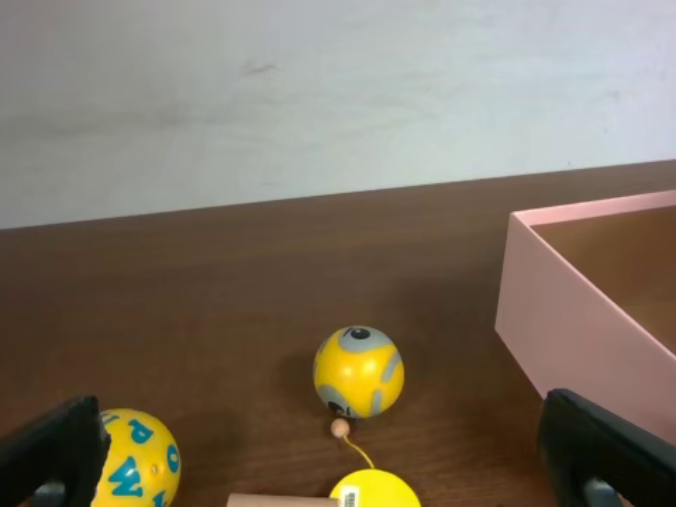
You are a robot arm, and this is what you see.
the point at (575, 431) compared to the point at (249, 264), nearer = point at (575, 431)
the point at (317, 120) ↔ the point at (575, 431) distance (cm) = 53.4
lens-to-point at (376, 238) distance (cm) = 50.6
measured depth of the point at (165, 280) (cm) = 46.4
